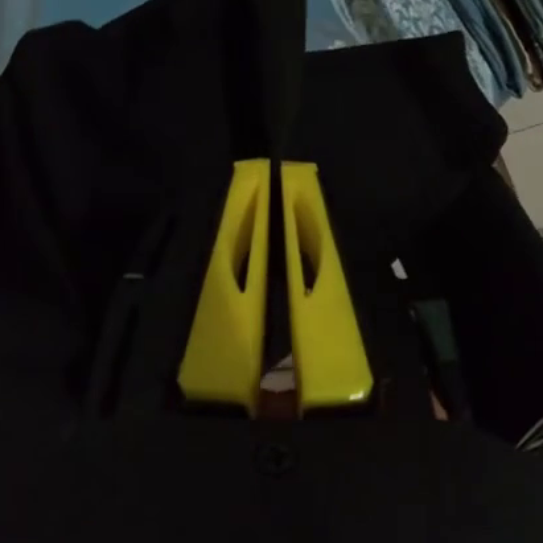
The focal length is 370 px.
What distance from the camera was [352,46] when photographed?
1.117 feet

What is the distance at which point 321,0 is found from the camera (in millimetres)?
327

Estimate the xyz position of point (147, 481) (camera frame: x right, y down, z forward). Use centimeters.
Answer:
(-1.9, 3.4, 5.3)

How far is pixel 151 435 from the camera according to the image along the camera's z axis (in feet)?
0.190

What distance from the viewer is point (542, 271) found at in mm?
359

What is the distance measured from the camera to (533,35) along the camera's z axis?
43.9 cm

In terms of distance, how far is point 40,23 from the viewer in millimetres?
192

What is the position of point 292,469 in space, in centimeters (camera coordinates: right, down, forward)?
(0.3, 3.1, 5.5)

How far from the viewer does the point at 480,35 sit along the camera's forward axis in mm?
494

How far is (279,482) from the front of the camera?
0.053 metres

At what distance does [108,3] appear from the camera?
0.216 metres

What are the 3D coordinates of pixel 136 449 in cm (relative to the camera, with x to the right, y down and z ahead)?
(-2.1, 3.0, 5.6)
